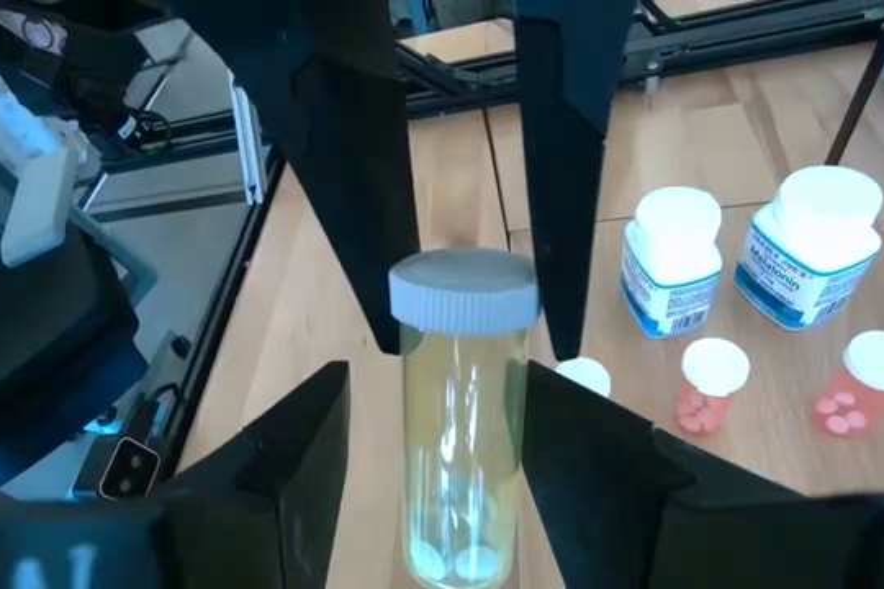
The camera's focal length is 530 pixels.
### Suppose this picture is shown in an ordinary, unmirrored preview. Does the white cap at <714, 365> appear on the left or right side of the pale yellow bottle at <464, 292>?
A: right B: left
A

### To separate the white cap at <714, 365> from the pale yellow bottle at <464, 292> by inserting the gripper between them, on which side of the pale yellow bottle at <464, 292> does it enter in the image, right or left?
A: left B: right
B

